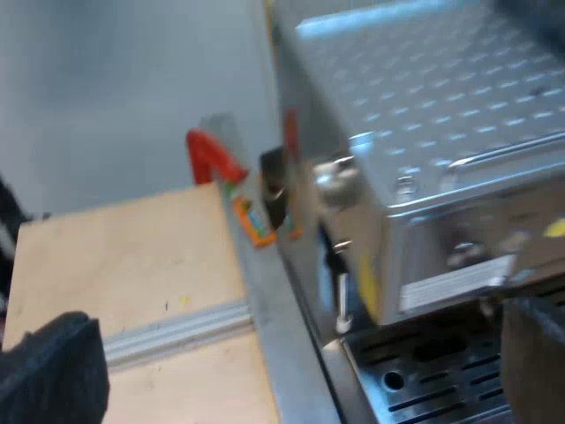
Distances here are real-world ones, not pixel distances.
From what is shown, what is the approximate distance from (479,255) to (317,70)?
16.3cm

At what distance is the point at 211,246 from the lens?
0.720 meters

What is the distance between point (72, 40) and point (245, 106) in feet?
1.034

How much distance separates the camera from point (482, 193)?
0.271m

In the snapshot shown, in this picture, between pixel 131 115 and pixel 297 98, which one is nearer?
pixel 297 98

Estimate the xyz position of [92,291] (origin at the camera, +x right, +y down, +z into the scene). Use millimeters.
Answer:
(-249, 84, 679)

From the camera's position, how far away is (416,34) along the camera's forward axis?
394 millimetres

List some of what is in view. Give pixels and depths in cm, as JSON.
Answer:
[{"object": "wooden table", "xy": [124, 256], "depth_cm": 71.9}, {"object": "espresso machine", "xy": [441, 115], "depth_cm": 31.4}, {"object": "aluminium rail", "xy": [177, 327], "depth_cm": 59.3}, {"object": "shiny knob", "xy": [335, 172], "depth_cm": 33.0}, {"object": "slotted drip tray", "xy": [424, 380], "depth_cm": 49.3}]

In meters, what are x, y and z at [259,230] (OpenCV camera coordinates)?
(-0.037, 0.006, 0.643)

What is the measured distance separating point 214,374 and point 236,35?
608 mm

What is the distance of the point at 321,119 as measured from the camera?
0.352 meters

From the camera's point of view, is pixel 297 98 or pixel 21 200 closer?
pixel 297 98

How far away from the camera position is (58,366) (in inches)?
3.87

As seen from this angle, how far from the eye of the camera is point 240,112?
1.028 meters

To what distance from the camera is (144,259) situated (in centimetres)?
71.3

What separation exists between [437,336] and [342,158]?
0.281 meters

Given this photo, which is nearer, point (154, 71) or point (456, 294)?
point (456, 294)

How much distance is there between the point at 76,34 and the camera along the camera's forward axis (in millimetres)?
870
